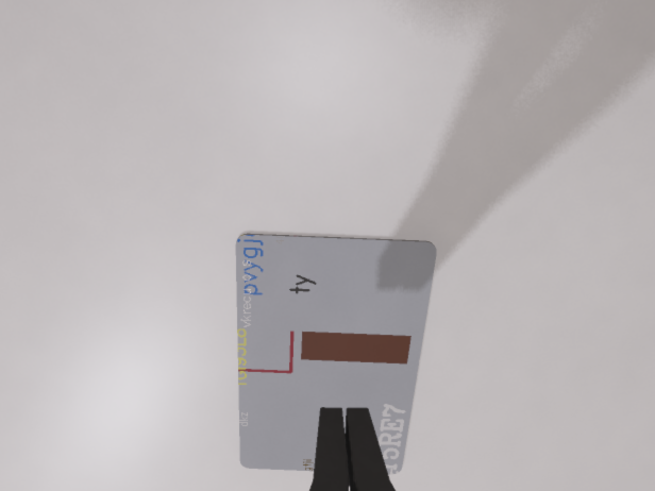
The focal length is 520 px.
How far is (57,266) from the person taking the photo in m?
0.141

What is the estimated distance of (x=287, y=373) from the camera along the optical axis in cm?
15.7

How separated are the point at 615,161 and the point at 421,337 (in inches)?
2.67

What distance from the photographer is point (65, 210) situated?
134mm

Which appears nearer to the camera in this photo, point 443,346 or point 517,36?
point 517,36

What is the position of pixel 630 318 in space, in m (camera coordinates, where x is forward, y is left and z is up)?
(0.152, -0.086, -0.021)

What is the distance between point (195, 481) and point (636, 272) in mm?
152

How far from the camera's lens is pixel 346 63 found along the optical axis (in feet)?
0.395

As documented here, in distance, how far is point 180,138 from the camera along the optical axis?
0.416ft

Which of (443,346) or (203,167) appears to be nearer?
(203,167)

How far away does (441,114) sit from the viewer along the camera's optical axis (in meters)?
0.126

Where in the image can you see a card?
[326, 340]

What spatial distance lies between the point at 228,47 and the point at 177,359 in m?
0.091

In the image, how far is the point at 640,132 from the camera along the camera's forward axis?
12.9cm

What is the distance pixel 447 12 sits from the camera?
117 mm

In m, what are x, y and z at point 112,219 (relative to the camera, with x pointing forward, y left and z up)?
(0.135, 0.057, 0.007)

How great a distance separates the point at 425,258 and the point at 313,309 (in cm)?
3.4
